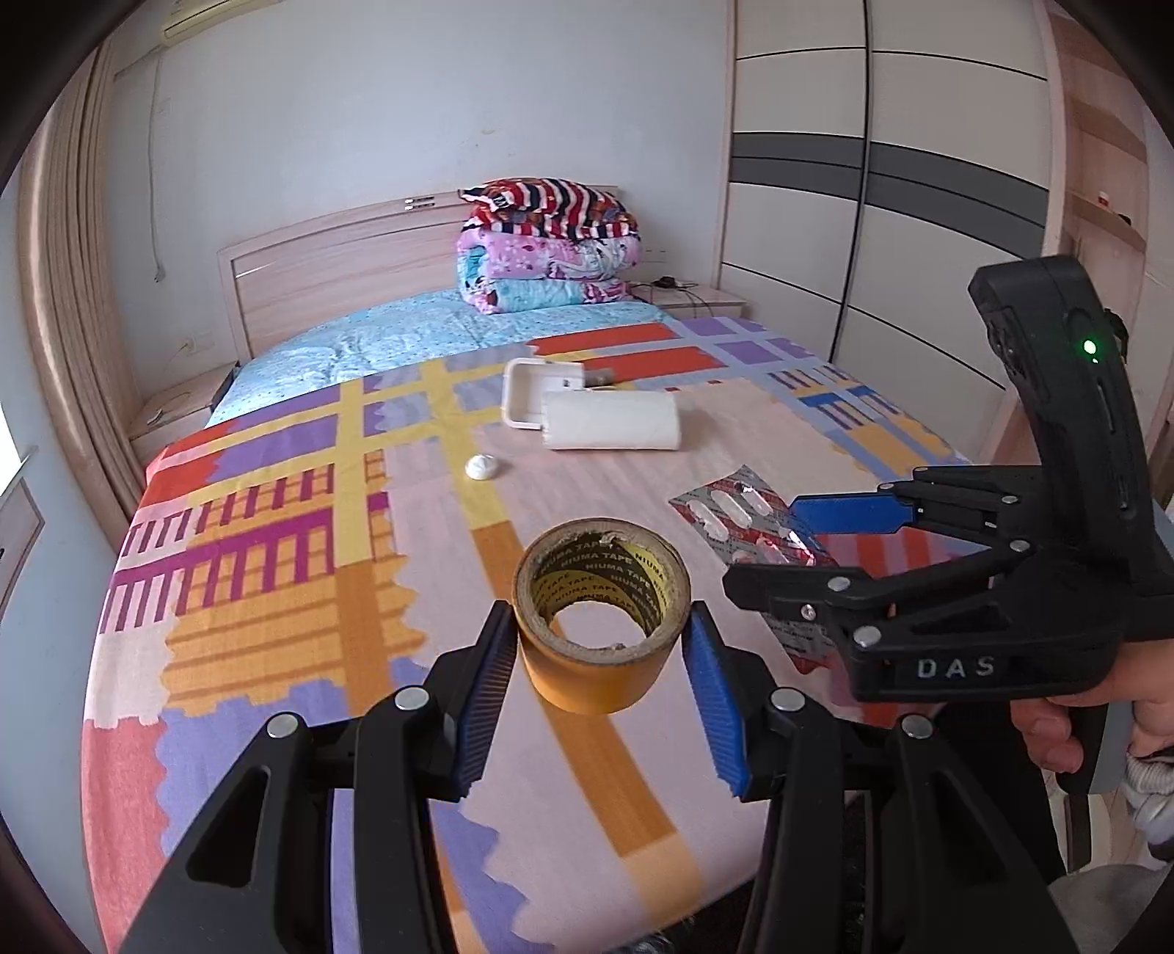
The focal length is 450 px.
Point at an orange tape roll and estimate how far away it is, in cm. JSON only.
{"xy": [601, 561], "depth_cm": 12.9}
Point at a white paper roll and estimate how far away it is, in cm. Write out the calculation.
Position in the image: (577, 419)
Endpoints: (543, 419), (678, 420)
Apparent span = sqrt((678 - 543)**2 + (420 - 419)**2) = 135 px
True span ~ 8.8 cm
Distance from the camera = focal length * true span / apparent span = 450 * 8.8 / 135 = 29.3 cm
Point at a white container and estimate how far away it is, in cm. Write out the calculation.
Position in the image: (532, 379)
Endpoints: (540, 428), (545, 361)
Apparent span = sqrt((545 - 540)**2 + (428 - 361)**2) = 67 px
True span ~ 4.8 cm
Distance from the camera = focal length * true span / apparent span = 450 * 4.8 / 67 = 32.2 cm
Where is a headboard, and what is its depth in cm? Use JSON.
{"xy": [299, 276], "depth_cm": 122.7}
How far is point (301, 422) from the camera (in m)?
0.319
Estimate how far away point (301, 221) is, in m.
1.116
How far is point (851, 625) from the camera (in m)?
0.093
